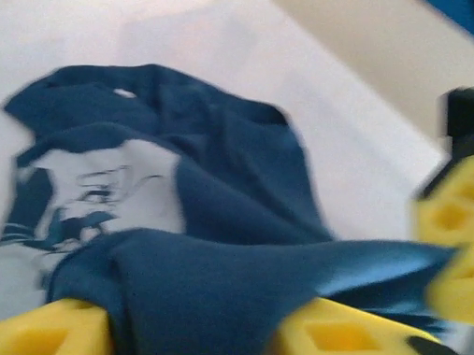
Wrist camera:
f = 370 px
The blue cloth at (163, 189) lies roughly 24.0 cm from the fingertips.
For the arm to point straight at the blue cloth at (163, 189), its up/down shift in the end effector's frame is 9.1 cm down.
